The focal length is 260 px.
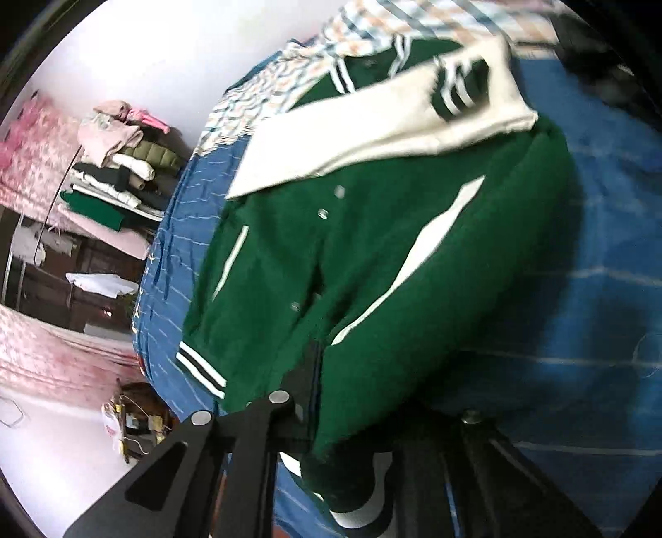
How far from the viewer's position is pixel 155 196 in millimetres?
1382

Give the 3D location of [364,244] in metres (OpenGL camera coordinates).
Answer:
(0.029, 0.033, -0.227)

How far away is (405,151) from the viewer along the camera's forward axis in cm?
22.2

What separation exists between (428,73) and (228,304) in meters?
0.402

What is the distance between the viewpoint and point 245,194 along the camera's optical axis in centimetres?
42.1

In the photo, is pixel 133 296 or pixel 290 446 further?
pixel 133 296

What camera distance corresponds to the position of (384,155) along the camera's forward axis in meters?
0.240

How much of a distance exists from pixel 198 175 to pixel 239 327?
2.243 feet

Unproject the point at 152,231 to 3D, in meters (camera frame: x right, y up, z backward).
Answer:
(-1.273, 0.356, -1.451)

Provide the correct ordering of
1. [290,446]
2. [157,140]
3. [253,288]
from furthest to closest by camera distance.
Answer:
[157,140]
[253,288]
[290,446]

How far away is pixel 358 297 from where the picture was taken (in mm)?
206

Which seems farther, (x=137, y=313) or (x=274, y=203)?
(x=137, y=313)

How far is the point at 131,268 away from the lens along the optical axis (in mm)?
1422

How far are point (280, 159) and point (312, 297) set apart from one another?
257 mm

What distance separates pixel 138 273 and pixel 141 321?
113.3 cm

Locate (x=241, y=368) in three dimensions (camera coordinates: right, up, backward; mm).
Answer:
(-109, -104, -279)

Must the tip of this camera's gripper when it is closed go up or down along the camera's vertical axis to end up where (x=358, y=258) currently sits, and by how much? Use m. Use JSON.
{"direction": "up", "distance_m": 0.056}

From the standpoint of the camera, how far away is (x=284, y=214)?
320mm

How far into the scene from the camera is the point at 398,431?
0.066m

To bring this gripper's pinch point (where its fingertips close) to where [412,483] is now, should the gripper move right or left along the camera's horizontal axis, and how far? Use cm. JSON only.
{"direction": "right", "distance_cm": 1.9}

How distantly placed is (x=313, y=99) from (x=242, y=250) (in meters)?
0.317

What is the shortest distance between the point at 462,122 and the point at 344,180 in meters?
0.142

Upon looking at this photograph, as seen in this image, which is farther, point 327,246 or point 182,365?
point 182,365

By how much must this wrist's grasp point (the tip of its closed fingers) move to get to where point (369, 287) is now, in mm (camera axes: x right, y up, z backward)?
(29, 30, -72)

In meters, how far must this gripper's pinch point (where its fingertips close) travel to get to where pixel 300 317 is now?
0.121

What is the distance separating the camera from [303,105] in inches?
16.12

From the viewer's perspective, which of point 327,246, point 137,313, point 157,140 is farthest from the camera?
point 157,140
